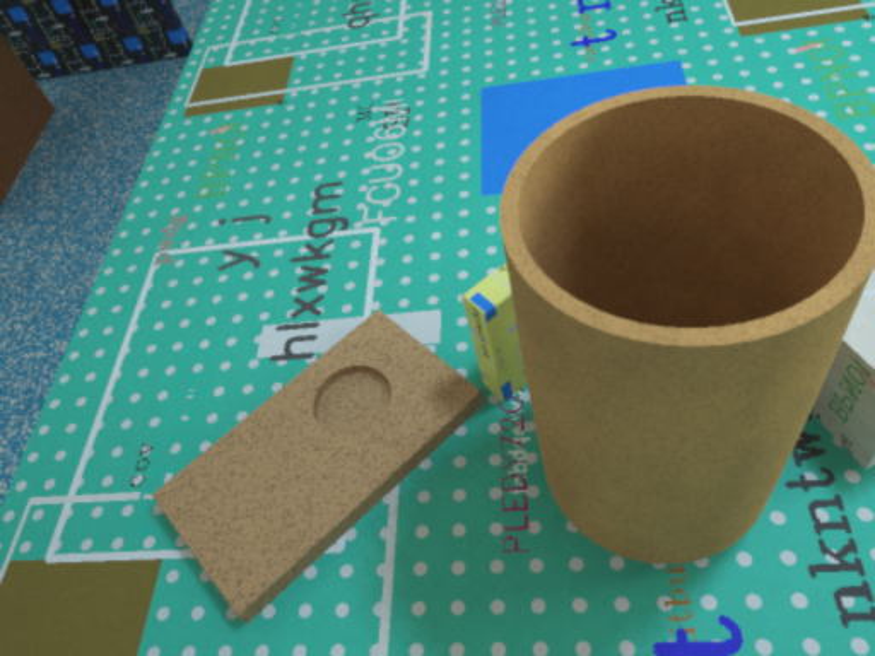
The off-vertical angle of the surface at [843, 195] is 0°.
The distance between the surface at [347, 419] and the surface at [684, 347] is 0.202 m.
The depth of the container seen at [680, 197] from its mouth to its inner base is 0.140 m.
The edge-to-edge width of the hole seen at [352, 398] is 0.037 m.
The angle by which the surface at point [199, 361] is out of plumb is 90°.
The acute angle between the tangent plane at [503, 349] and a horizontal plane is 90°.
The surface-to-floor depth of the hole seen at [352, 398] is 0.006 m.
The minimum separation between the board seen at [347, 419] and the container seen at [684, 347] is 0.031 m.
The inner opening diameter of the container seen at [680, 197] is 0.084 m.
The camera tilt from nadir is 39°.
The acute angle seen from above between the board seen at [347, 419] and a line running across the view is 43°.
